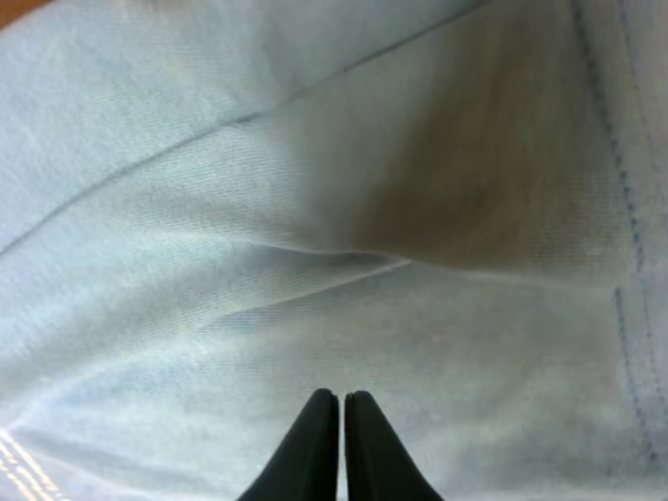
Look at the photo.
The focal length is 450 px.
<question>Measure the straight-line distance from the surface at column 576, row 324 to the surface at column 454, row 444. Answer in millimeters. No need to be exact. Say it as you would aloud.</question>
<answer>fifty-eight millimetres</answer>
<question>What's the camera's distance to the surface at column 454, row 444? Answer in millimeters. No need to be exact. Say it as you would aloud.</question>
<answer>one hundred forty-seven millimetres</answer>
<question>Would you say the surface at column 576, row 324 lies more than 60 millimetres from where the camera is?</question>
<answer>yes</answer>
